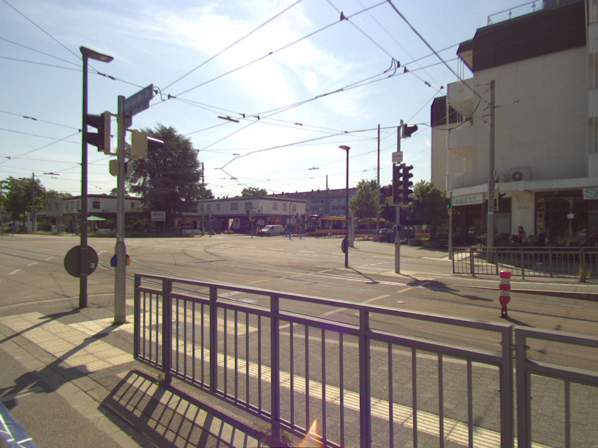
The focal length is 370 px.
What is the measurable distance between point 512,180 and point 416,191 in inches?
1586

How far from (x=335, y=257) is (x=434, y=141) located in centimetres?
1744

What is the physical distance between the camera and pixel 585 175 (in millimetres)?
18115

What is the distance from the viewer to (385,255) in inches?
911

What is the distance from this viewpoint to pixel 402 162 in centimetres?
1279

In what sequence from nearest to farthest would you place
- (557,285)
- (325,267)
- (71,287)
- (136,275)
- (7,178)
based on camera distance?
(71,287) < (557,285) < (136,275) < (325,267) < (7,178)

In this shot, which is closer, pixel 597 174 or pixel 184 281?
pixel 184 281

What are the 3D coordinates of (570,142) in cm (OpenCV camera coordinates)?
(1321, -387, 1848)

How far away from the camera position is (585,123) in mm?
18148

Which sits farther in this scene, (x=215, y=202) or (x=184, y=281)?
(x=215, y=202)

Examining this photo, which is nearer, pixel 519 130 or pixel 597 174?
pixel 597 174

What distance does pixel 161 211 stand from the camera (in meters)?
63.6

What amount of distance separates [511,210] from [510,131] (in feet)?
13.3

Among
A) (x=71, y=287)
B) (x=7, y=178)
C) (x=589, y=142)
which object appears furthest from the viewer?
(x=7, y=178)

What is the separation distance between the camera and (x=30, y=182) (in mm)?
71664

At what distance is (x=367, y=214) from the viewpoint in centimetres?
4534

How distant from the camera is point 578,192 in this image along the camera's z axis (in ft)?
59.9

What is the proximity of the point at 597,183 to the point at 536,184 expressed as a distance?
2.23 m

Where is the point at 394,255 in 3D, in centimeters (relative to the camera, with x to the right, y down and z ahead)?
(580, 186, 2283)

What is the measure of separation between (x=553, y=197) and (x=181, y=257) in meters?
18.8

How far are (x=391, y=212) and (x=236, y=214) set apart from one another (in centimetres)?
4369

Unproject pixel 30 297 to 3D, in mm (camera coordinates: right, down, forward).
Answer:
(-5768, 1537, 7854)

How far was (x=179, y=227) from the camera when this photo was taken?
250 ft
